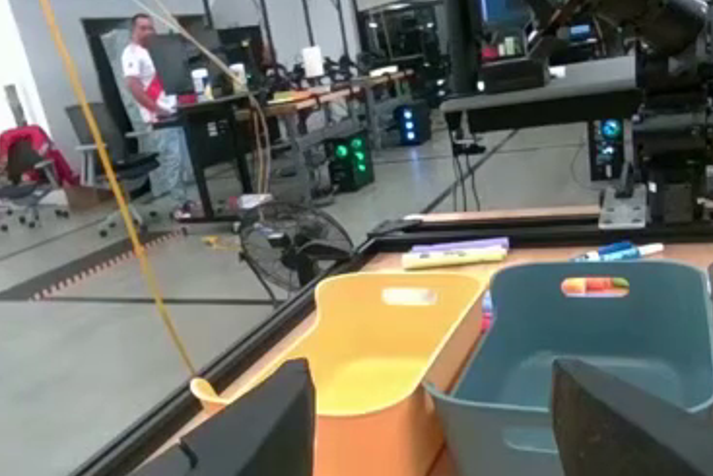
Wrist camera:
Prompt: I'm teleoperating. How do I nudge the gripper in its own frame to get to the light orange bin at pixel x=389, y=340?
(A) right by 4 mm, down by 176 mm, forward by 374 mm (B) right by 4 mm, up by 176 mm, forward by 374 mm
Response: A

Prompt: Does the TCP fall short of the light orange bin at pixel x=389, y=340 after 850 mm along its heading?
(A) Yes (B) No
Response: B

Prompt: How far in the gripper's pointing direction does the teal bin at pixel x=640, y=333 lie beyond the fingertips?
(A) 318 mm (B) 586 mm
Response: A

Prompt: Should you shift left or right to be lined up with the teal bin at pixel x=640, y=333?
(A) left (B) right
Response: B

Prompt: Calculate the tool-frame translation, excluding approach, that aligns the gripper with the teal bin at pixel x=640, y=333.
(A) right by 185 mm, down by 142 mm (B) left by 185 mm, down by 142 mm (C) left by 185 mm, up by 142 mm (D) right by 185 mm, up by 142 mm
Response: A

